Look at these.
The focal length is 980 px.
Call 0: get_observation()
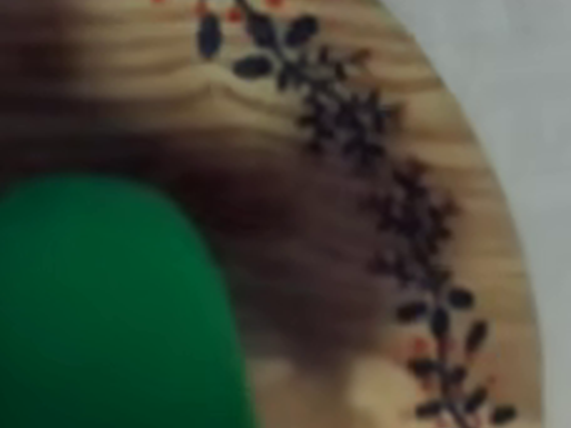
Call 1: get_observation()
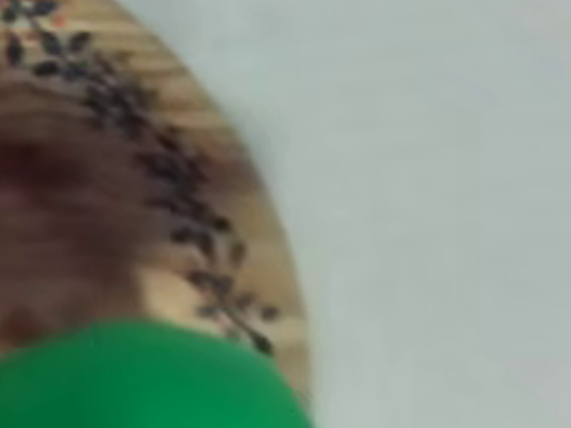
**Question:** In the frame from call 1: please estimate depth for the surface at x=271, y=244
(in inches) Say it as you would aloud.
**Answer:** Eleven inches.

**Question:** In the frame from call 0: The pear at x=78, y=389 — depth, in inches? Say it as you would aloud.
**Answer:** Five inches.

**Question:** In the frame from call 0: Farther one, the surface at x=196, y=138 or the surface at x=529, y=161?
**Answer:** The surface at x=529, y=161.

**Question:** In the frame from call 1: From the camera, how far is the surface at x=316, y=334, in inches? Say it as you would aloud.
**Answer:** Twelve inches.

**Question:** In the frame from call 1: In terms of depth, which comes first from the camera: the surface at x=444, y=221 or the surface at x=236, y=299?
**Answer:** The surface at x=236, y=299.

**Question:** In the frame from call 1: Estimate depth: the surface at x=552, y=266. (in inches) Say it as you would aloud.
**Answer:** Fourteen inches.

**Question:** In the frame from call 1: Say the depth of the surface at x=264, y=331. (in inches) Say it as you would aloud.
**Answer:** Twelve inches.

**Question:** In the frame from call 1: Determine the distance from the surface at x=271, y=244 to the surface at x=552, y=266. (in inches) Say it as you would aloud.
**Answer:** Five inches.

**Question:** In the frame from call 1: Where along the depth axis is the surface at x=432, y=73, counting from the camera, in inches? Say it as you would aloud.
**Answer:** Thirteen inches.

